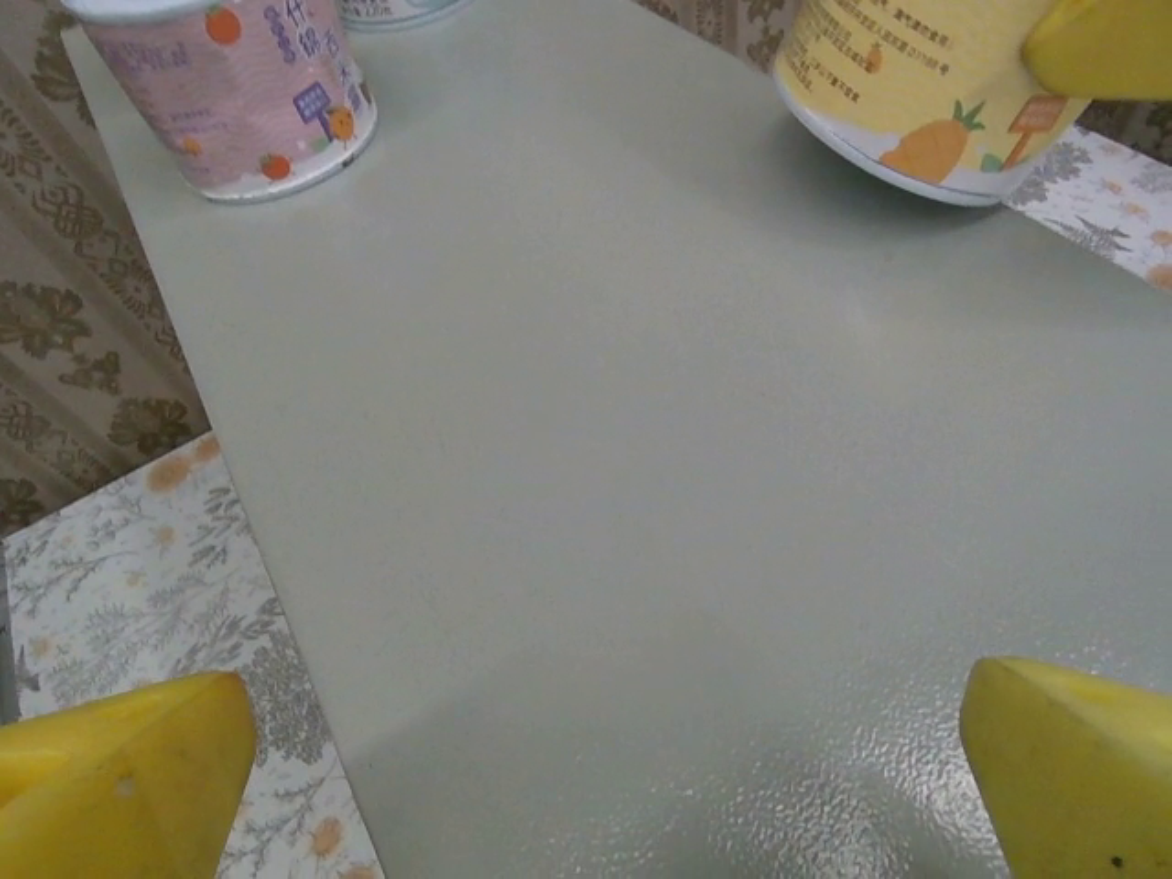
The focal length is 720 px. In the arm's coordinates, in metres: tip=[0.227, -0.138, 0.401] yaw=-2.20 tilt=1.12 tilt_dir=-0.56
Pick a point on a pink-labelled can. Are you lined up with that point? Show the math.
Pink-labelled can: pixel (249, 86)
Where the gripper would land if it went straight down: (634, 771)
Error right in the picture ≈ -0.107 m
Error up in the picture ≈ 0.187 m
Picture right, in the arm's axes = (cos(yaw), sin(yaw)) = (cos(-2.20), sin(-2.20)) = (-0.589, -0.808)
Picture up, in the arm's axes = (-sin(yaw), cos(yaw)) = (0.808, -0.589)
Move = error right × picture right + error up × picture up = -0.107 × (-0.589, -0.808) + 0.187 × (0.808, -0.589) = (0.214, -0.024) m
Target = tip + move = (0.227, -0.138) + (0.214, -0.024) = (0.441, -0.162) m
Length of the move = √(0.214² + (-0.024)²) = 0.215 m
Lined up (within 0.02 m)? 0.215 ≥ 0.02, so no
